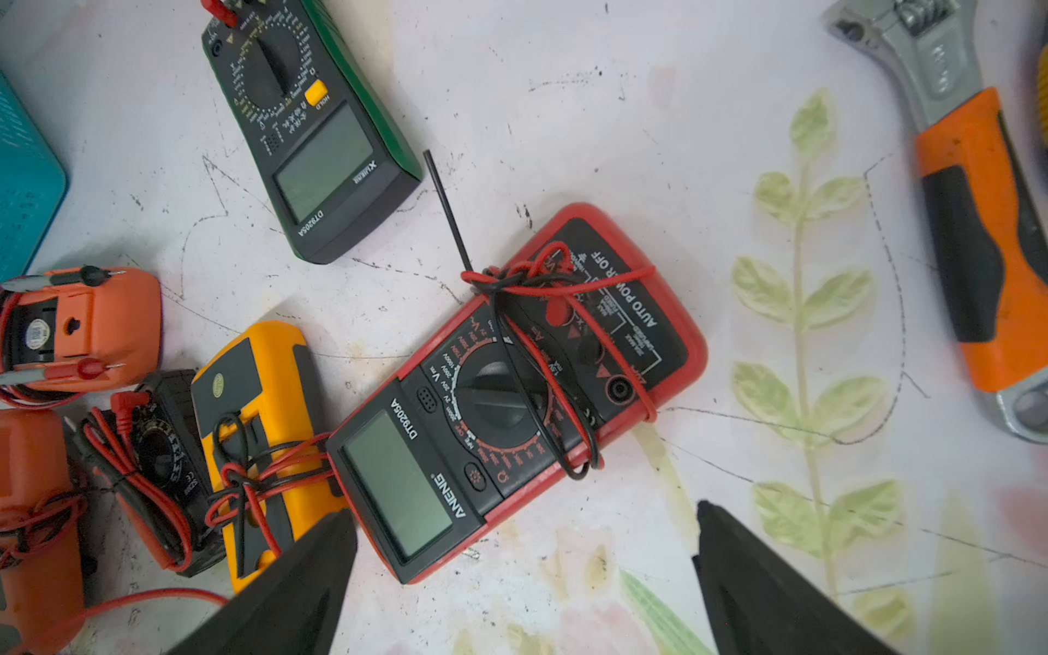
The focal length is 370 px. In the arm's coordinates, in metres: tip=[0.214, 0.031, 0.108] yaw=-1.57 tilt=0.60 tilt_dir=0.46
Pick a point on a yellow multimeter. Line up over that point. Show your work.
Yellow multimeter: pixel (256, 387)
Where the gripper would land: (562, 461)
Error right in the picture: about -0.172 m
Error up in the picture: about 0.022 m
Picture right, in the arm's axes = (cos(yaw), sin(yaw)) = (cos(-1.57), sin(-1.57)) = (0.001, -1.000)
Picture up, in the arm's axes = (-sin(yaw), cos(yaw)) = (1.000, 0.001)
Move = error right * picture right + error up * picture up = -0.172 * (0.001, -1.000) + 0.022 * (1.000, 0.001) = (0.022, 0.172) m
New position = tip + move = (0.214, 0.031) + (0.022, 0.172) = (0.236, 0.203) m
Distance to move = sqrt(0.022^2 + 0.172^2) = 0.173 m
Lined up before moving (within 0.02 m)? 0.173 >= 0.02, so no
